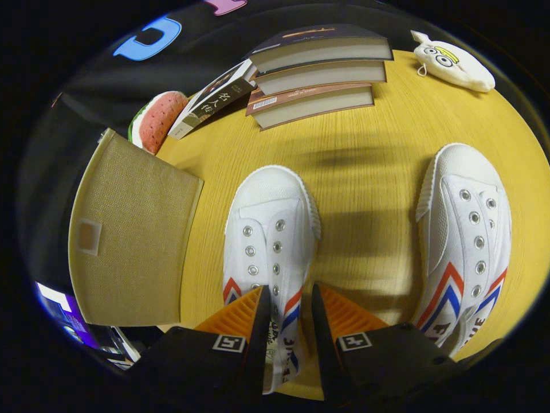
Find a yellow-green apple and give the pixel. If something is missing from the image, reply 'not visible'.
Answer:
not visible
I want to know how far the point at 178,333 is from the camera. A rough figure will do. Don't use digits.
Answer:
Sixty-one millimetres.
yellow wooden table visible?
Answer:
Yes.
Is it more than 370 millimetres from the camera to the point at 404,124?
Answer:
No.
Point to a watermelon-shaped plush. If something is missing from the image, reply 'not visible'.
Answer:
158,117
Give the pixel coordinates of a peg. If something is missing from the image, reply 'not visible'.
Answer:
not visible
